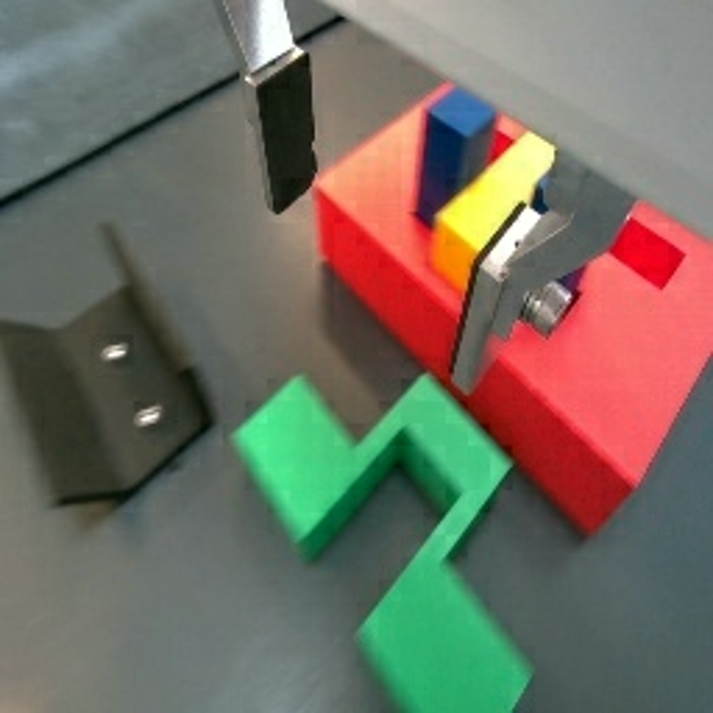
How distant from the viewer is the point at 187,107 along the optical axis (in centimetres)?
44.4

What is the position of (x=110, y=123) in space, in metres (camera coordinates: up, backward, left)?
(0.165, -0.408, 0.226)

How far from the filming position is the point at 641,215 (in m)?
0.28

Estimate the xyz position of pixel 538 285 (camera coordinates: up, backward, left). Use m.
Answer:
(0.014, -0.113, -0.050)

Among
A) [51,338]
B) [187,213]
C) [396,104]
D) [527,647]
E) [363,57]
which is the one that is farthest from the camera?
[363,57]

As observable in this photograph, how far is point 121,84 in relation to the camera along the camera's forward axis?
1.351ft

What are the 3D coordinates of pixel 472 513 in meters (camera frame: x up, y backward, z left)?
(-0.059, -0.217, -0.062)

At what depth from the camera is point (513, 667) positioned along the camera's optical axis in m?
0.19

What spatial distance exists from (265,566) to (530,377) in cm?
15.9

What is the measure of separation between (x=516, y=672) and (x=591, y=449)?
0.276ft

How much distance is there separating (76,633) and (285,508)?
0.12 meters

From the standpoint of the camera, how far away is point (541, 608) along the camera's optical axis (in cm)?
22.3

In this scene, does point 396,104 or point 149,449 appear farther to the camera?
point 396,104

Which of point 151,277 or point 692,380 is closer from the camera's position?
point 692,380

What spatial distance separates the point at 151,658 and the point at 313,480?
10.4 cm

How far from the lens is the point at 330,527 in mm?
231

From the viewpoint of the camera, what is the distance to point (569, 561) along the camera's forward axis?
23.4 cm

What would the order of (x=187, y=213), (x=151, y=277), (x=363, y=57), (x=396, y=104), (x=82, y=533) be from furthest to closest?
(x=363, y=57), (x=396, y=104), (x=187, y=213), (x=151, y=277), (x=82, y=533)

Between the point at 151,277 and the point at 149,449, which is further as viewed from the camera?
the point at 151,277

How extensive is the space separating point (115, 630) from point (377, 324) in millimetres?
207

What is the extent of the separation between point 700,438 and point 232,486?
286 mm

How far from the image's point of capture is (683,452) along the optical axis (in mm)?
261

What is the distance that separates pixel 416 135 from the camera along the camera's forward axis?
0.32m
